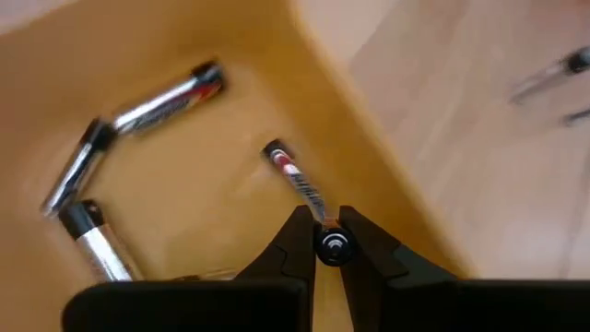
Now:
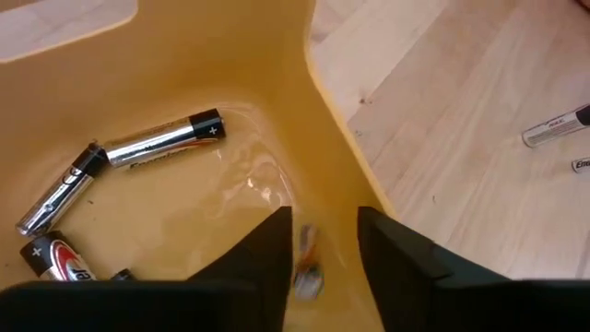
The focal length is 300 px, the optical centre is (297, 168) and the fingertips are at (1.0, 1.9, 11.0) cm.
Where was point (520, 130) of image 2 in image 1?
[507, 86]
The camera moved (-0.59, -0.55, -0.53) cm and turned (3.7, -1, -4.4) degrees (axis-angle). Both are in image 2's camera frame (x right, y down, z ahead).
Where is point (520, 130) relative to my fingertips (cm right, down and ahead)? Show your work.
Match in image 1: (507, 86)
Lens distortion: small
Without the rotation = (507, 86) rotated by (-3.7, 1, 4.4) degrees = (517, 122)
Parallax in y = 122 - 130 = -8 px, too small to triangulate
Estimated depth ≈ 23.8 cm
Right of the camera ≈ 18.0 cm
Down from the camera ≈ -3.1 cm
From the fingertips = (right, down, depth) - fingertips = (18.0, -3.1, 23.8) - (1.0, 1.9, 11.0) = (17.0, -5.0, 12.8) cm
Between the fingers? no
